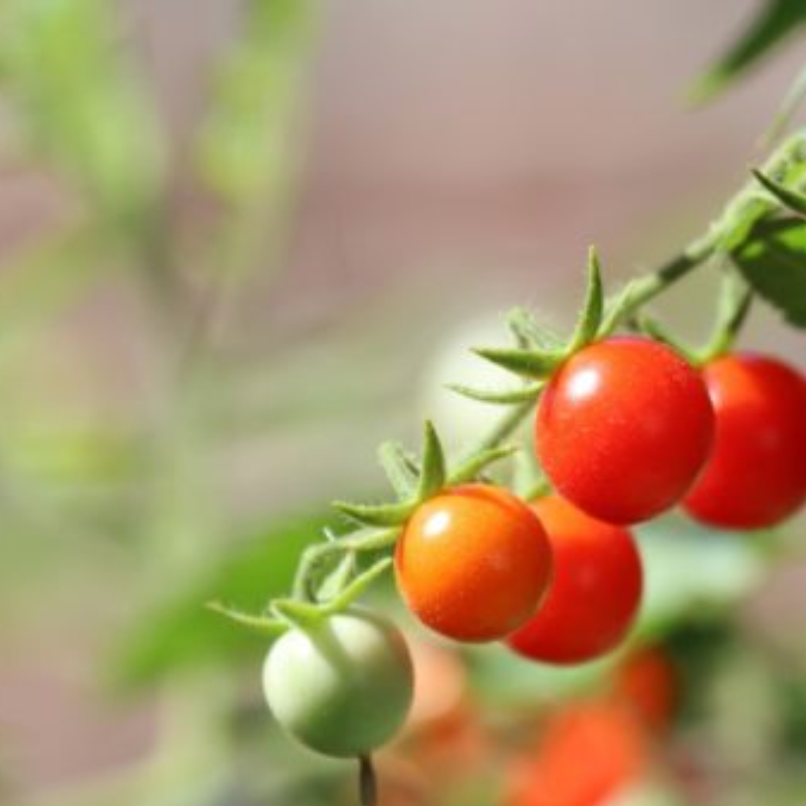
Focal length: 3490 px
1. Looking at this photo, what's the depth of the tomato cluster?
446 millimetres
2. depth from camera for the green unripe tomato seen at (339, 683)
451 millimetres
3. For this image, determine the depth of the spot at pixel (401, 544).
452 millimetres
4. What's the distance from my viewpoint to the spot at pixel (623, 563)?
482 millimetres
